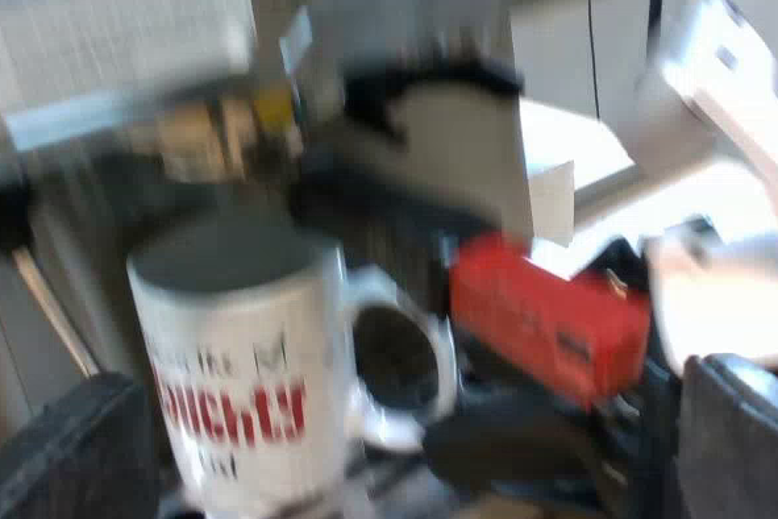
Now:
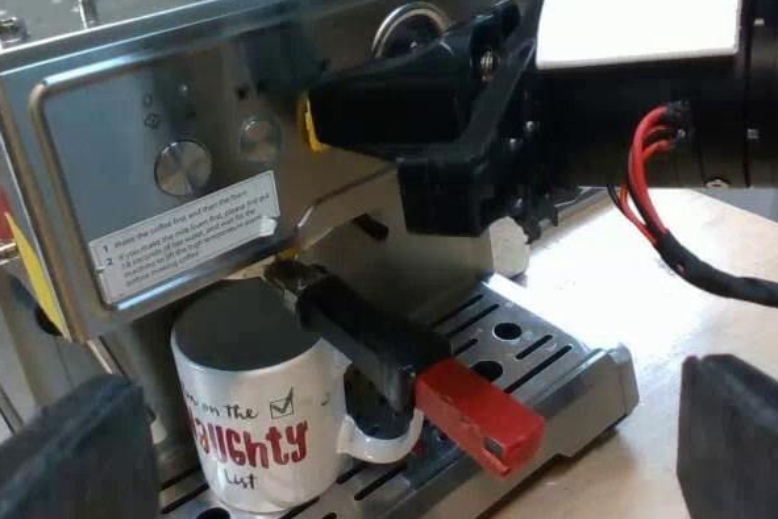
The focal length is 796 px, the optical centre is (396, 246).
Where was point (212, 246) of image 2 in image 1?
[153, 58]
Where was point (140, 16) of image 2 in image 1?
out of view
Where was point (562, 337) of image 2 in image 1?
hidden
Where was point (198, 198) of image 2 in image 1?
out of view
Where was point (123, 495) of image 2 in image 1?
on the gripper
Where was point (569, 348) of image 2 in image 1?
hidden
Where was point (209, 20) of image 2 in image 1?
out of view
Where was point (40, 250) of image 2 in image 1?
out of view
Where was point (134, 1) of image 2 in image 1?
out of view
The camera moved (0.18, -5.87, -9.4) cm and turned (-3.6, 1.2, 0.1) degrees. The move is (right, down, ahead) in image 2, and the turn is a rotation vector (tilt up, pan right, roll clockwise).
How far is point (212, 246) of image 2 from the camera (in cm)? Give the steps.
In image 1: (153, 58)
Lens distortion: small
Without the rotation = (153, 58) rotated by (3.6, -1.2, -0.1) degrees = (130, 3)
Disparity in y = 3 - 246 = -243 px
Pixels from centre = 3 - 246 = -243 px
Depth = (focal length * move down - pixels from centre * move ahead) / disparity = (796 * (-5.87) - (-243) * (-9.4)) / (-243) = (-4672.52 - 2284.2) / (-243) = -6956.72 / (-243) = 28.6 cm
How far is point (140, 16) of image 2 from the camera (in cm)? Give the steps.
In image 1: out of view, so can't triangulate
Estimated depth ≈ 24.1 cm
